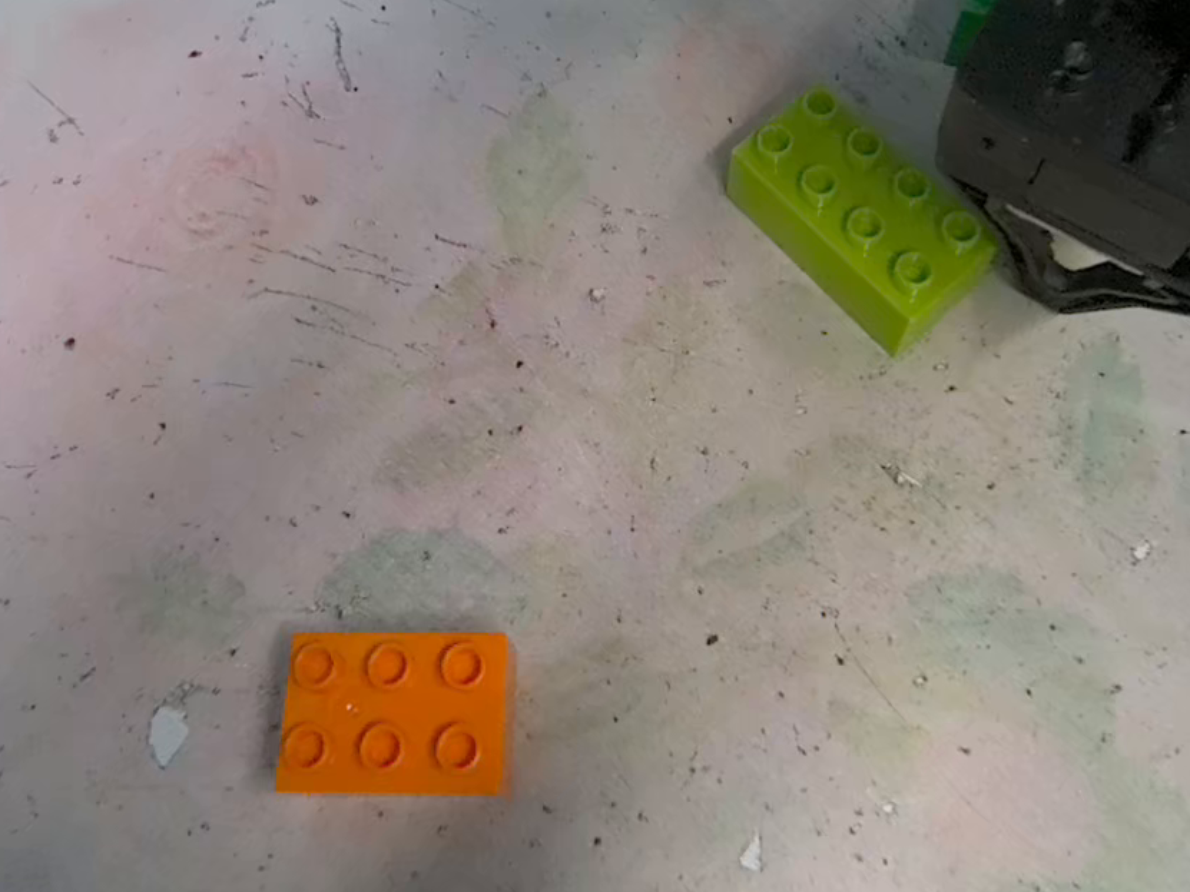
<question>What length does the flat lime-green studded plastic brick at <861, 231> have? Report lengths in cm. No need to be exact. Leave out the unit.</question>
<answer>6</answer>
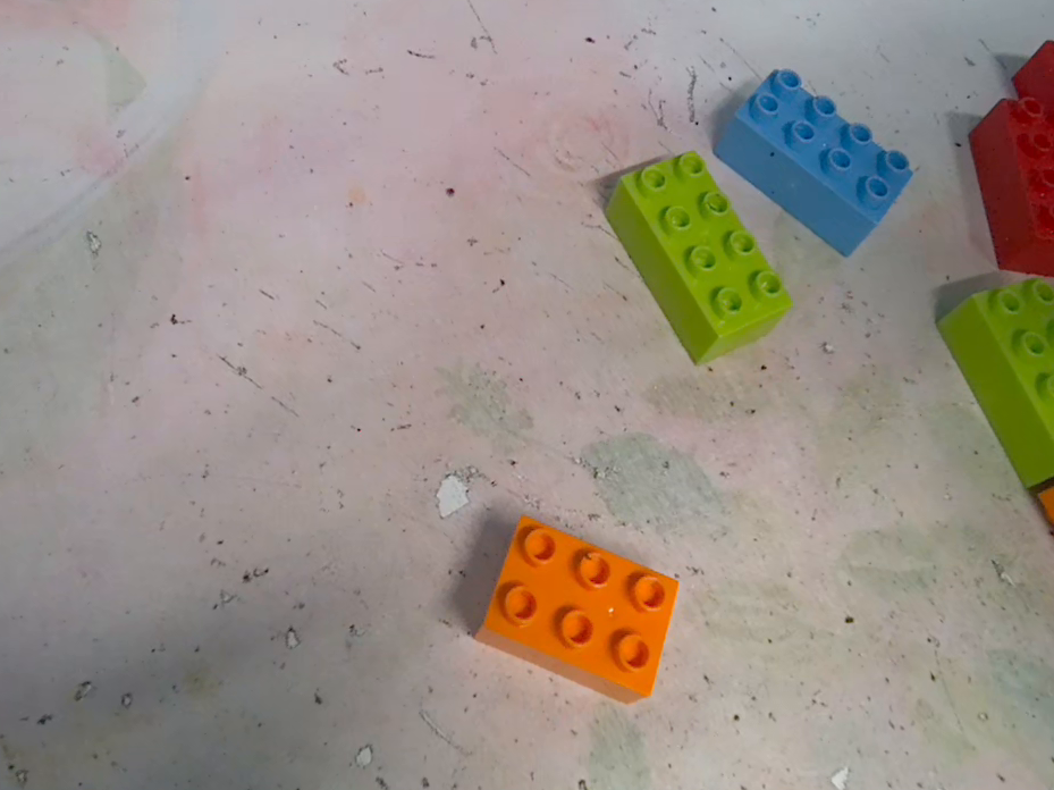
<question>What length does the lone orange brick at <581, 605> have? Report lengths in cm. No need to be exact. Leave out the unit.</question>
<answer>5</answer>
